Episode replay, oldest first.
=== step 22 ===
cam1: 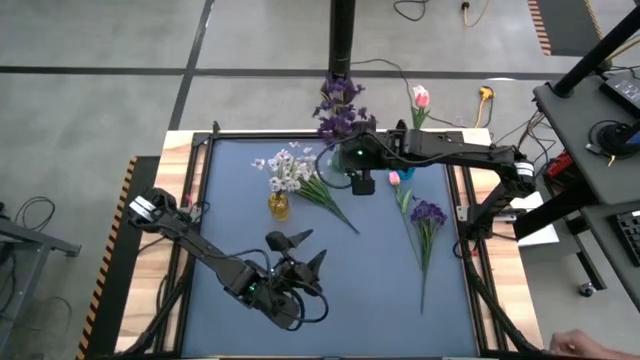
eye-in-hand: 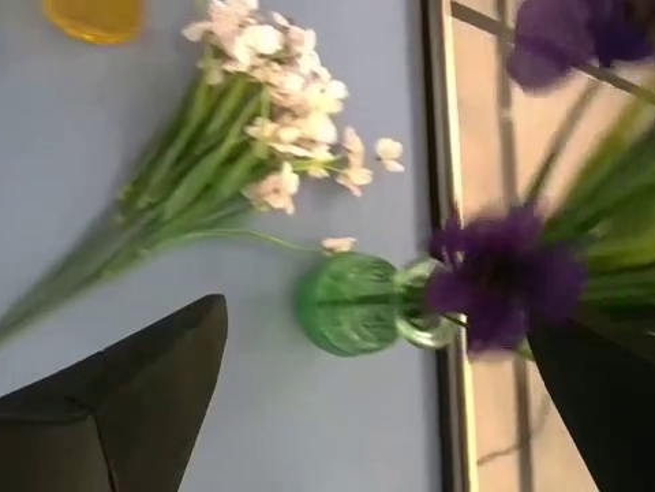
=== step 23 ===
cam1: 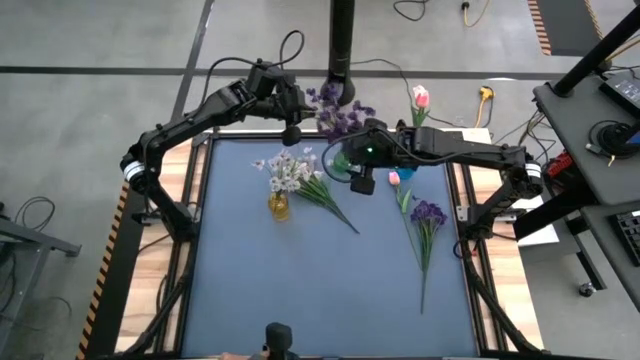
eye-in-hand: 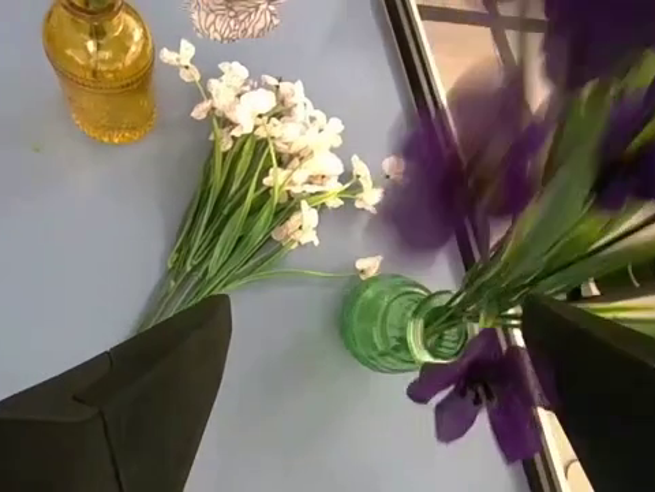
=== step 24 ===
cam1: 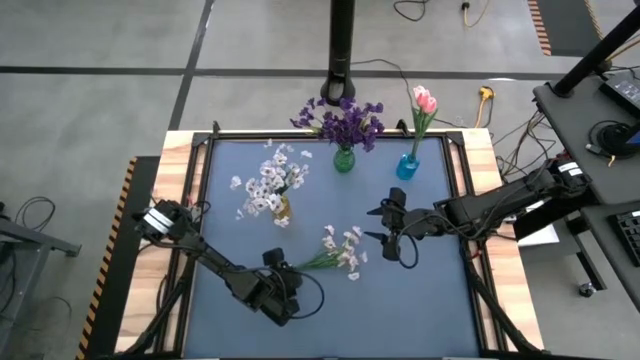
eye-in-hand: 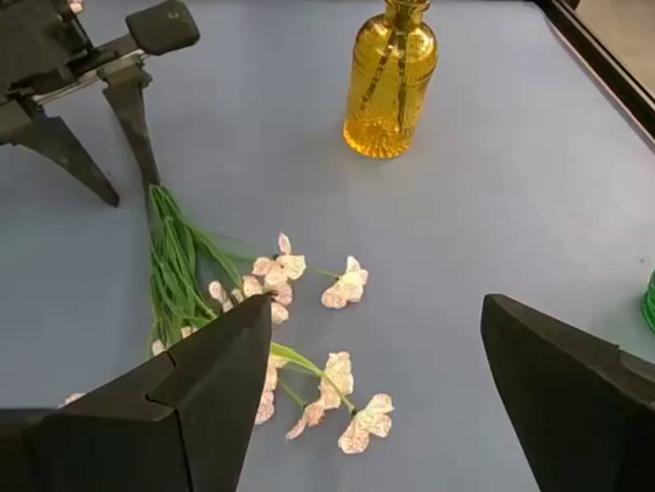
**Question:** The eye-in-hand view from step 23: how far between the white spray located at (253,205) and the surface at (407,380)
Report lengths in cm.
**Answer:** 19.5

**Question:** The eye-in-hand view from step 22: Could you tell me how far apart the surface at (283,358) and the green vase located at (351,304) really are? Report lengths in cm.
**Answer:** 9.1

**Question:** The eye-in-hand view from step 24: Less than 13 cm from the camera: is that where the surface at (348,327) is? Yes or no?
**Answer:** no

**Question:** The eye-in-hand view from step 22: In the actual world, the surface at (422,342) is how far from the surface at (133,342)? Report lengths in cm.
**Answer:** 18.2

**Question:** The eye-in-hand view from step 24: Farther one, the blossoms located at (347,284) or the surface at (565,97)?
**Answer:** surface at (565,97)

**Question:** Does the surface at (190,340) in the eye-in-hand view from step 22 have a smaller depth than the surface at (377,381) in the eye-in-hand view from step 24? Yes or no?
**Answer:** yes

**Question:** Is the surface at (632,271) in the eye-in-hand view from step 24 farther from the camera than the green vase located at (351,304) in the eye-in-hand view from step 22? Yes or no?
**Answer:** yes

